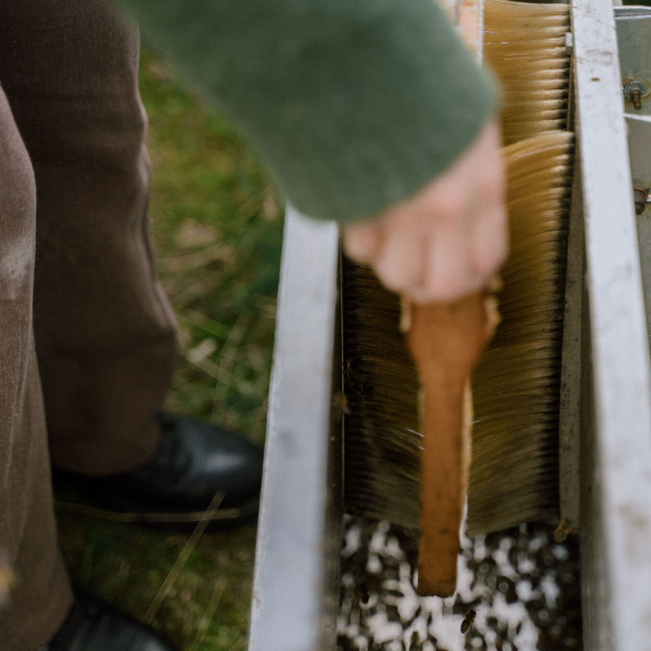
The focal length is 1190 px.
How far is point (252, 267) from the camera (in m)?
1.49
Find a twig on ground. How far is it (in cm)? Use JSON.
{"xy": [184, 555], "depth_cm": 121.4}
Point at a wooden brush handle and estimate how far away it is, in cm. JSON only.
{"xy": [444, 425], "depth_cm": 71.8}
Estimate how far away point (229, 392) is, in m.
1.36
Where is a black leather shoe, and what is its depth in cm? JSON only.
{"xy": [187, 476], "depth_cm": 121.6}
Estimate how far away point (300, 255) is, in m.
0.69
